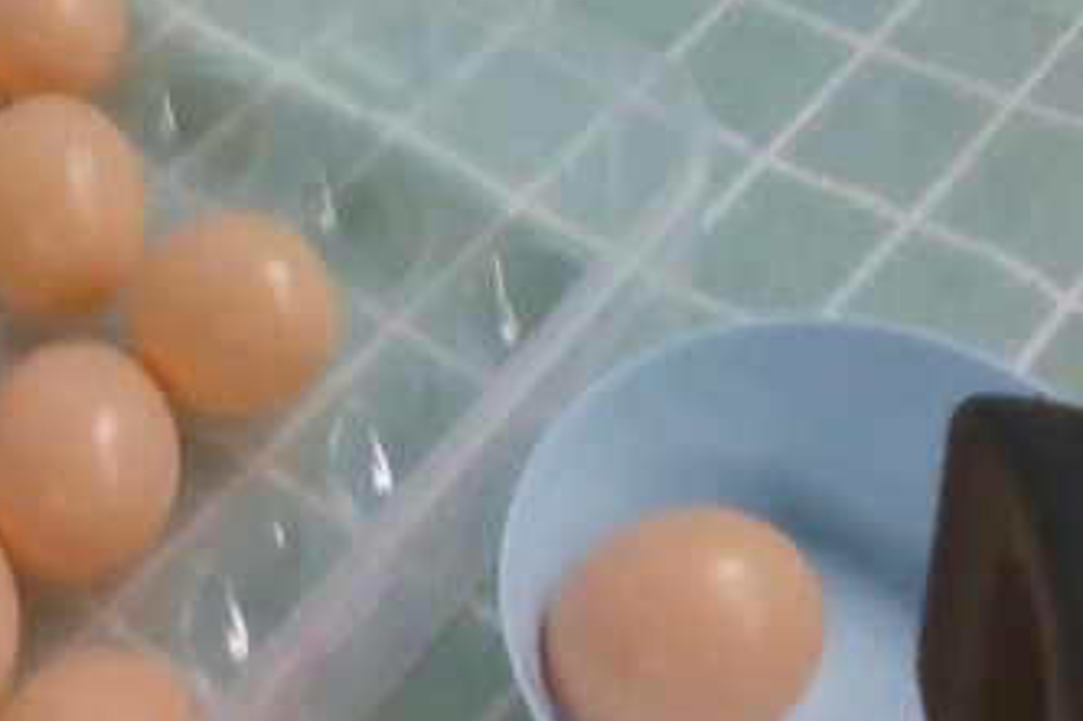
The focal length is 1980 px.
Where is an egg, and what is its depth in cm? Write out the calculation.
Pixel: (680, 637)
Edges: (581, 559), (791, 709)
Size in the image = √((791 - 581)² + (709 - 559)²) = 258 px
True size ≈ 4.5 cm
Depth = focal length × true size / size in the image = 1980 × 4.5 / 258 = 34.5 cm
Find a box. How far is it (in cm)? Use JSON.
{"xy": [588, 141], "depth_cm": 48.1}
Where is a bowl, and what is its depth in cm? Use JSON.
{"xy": [777, 393], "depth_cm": 40.1}
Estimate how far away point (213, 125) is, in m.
0.535
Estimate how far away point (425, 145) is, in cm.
51.8
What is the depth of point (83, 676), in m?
0.367
